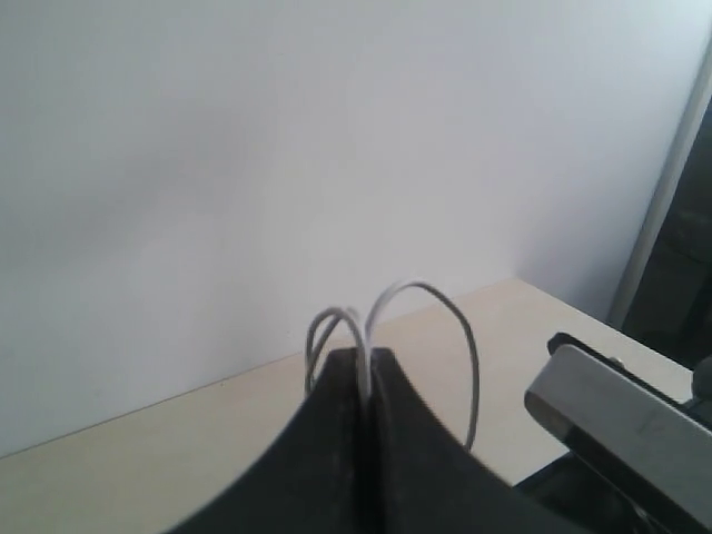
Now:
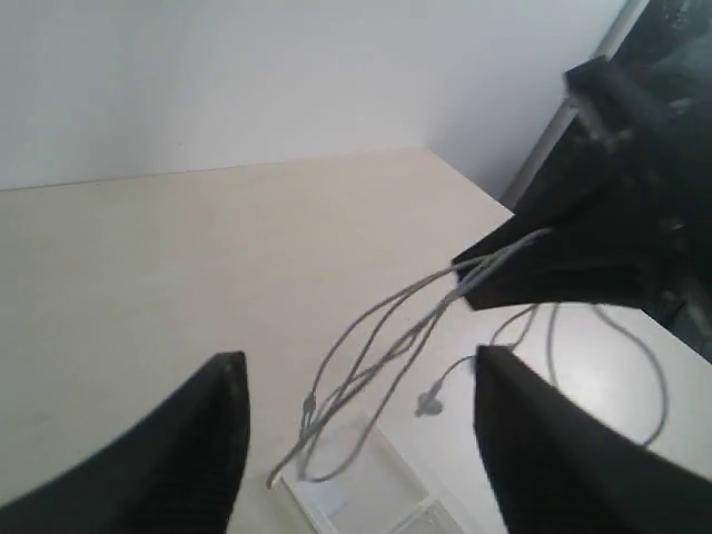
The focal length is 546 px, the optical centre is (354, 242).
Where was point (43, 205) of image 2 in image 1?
[181, 412]
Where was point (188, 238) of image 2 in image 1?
hidden
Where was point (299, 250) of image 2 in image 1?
hidden
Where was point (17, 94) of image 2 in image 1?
[156, 326]
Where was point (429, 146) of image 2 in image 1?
[518, 276]
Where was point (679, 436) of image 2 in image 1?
out of view
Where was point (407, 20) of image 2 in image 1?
[470, 180]
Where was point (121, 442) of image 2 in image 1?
on the gripper
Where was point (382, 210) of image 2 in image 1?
[481, 357]
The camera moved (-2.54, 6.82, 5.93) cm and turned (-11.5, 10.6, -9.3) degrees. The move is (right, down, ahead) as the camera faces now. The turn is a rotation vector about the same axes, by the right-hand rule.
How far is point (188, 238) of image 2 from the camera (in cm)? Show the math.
Match in image 1: hidden, so can't triangulate
Estimated depth ≈ 62.6 cm
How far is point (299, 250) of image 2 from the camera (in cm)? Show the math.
Match in image 1: hidden, so can't triangulate
Estimated depth ≈ 67.8 cm
